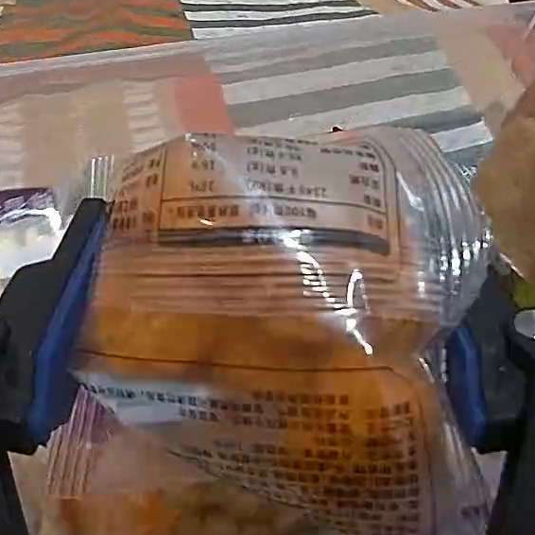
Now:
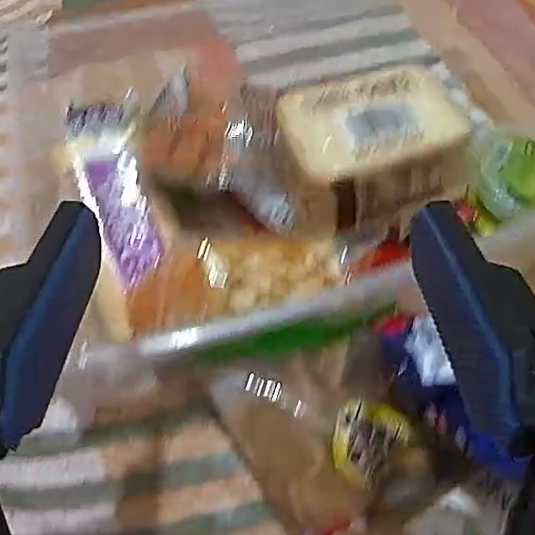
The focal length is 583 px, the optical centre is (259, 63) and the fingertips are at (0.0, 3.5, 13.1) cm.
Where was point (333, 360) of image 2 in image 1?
out of view
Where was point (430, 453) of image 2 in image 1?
out of view
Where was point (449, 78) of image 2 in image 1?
[490, 143]
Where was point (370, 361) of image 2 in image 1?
out of view
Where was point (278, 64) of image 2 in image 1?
[278, 112]
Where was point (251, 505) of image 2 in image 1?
out of view
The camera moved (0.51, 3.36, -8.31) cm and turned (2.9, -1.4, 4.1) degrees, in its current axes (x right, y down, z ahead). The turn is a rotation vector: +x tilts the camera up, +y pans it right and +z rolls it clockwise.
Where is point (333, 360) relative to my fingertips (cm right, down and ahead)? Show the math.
Match in image 1: out of view, so can't triangulate
Estimated depth ≈ 17.9 cm
Right of the camera ≈ 2.5 cm
Down from the camera ≈ 10.1 cm
Offset = (right, down, depth) - fingertips = (2.5, 10.1, 17.9) - (0.0, 3.5, 13.1) = (2.5, 6.6, 4.8) cm
Between the fingers? no
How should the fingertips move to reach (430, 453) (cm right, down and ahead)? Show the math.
Match in image 1: out of view, so can't triangulate
Estimated depth ≈ 16.3 cm
Right of the camera ≈ 6.0 cm
Down from the camera ≈ 13.6 cm
Offset = (right, down, depth) - fingertips = (6.0, 13.6, 16.3) - (0.0, 3.5, 13.1) = (6.0, 10.1, 3.2) cm
Between the fingers? no
